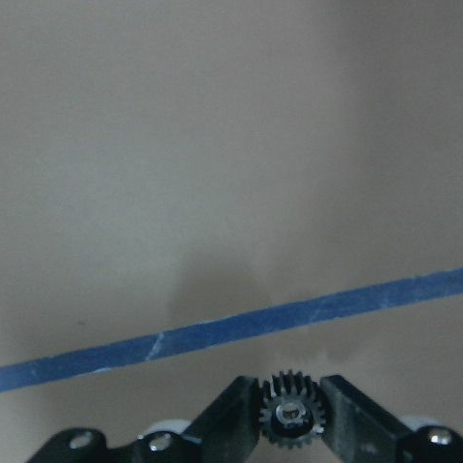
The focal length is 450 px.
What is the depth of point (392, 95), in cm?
15.1
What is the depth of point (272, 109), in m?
0.15
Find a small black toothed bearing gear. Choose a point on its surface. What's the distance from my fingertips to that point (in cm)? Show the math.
Where the fingertips would meet: pixel (287, 393), depth ≈ 16.0 cm
Small black toothed bearing gear: pixel (286, 429), depth ≈ 11.5 cm
Ahead = object depth - fingertip depth = 11.5 - 16.0 = -4.5 cm
Right of the fingertips ≈ -0.4 cm
Down from the fingertips ≈ -0.7 cm
Straight-line distance = sqrt(ahead^2 + right^2 + down^2) = sqrt((-4.5)^2 + (-0.4)^2 + (-0.7)^2) = 4.6 cm
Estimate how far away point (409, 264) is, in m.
0.16
